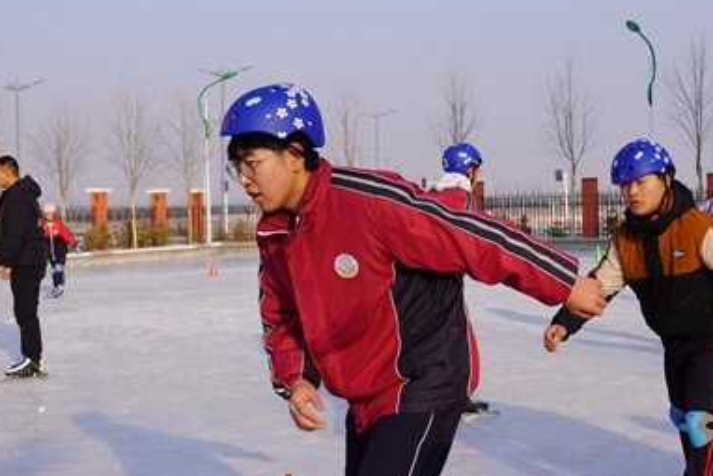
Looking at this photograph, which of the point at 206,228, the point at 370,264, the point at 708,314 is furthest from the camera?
the point at 206,228

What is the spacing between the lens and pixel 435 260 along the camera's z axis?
3.95m

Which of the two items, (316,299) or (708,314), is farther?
(708,314)

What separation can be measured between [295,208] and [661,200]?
2644 mm

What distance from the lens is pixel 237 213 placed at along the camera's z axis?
78549 mm

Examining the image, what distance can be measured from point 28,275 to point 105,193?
39.6m

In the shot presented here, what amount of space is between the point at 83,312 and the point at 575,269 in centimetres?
1742

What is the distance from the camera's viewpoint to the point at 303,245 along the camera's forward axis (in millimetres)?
3942

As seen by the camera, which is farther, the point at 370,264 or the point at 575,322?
the point at 575,322

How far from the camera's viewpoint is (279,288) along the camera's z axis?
4394mm

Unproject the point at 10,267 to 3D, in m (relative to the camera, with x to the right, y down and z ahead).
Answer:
(-3.63, 0.32, 13.06)

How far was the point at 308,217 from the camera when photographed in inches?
154

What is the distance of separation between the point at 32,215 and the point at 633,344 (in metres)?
7.17

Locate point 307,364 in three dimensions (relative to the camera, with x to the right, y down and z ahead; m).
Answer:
(-0.18, 0.46, 4.46)

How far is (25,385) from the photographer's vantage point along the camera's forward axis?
12492 millimetres

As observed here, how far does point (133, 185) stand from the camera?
64.1 meters

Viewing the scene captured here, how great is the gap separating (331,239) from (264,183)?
0.90ft

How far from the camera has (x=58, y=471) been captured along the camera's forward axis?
834 cm

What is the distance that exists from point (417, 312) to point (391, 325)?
0.11m

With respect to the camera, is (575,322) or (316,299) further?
(575,322)

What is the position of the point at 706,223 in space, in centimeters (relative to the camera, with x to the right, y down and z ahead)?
(173, -7, 608)

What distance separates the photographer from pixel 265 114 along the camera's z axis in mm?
3872

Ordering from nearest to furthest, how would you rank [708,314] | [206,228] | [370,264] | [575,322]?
1. [370,264]
2. [575,322]
3. [708,314]
4. [206,228]
